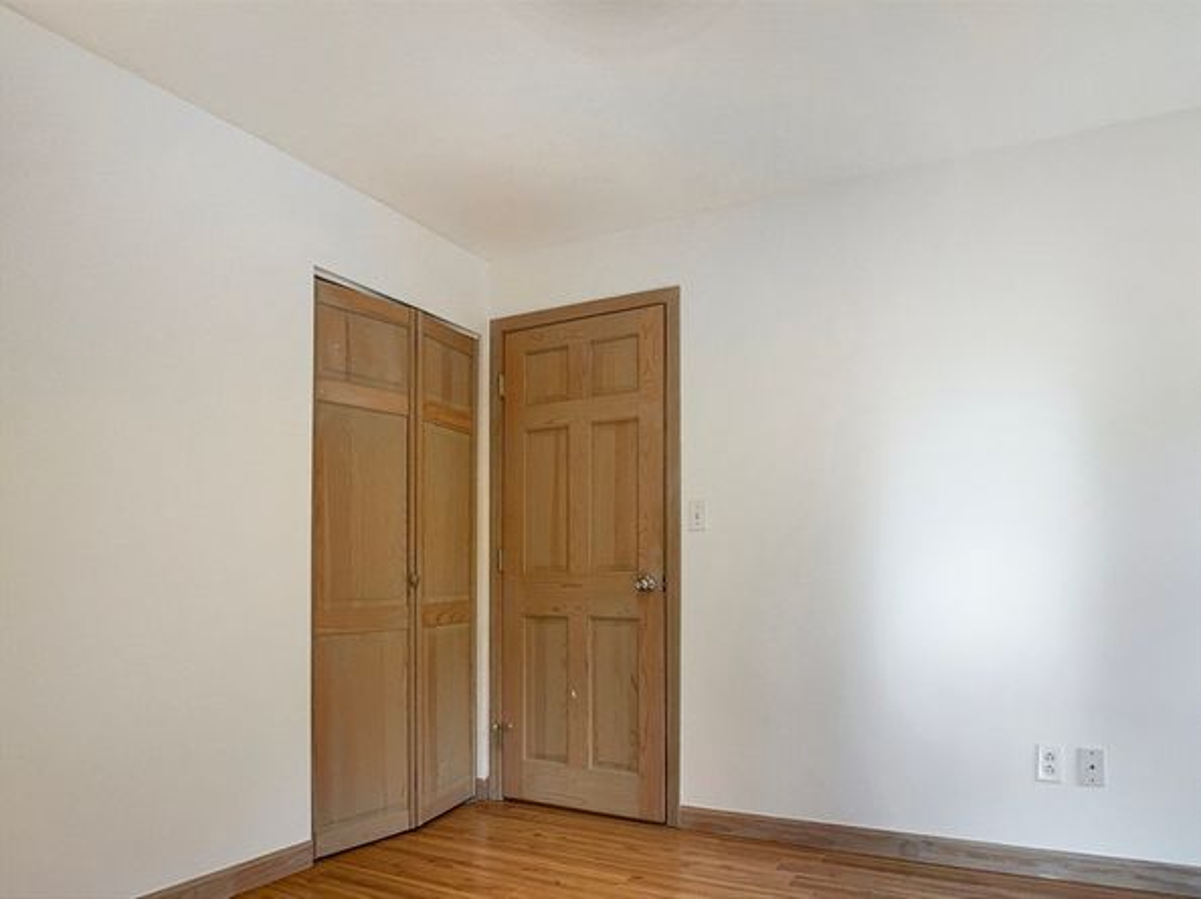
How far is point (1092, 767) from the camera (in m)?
3.079
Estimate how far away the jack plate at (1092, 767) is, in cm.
308.5
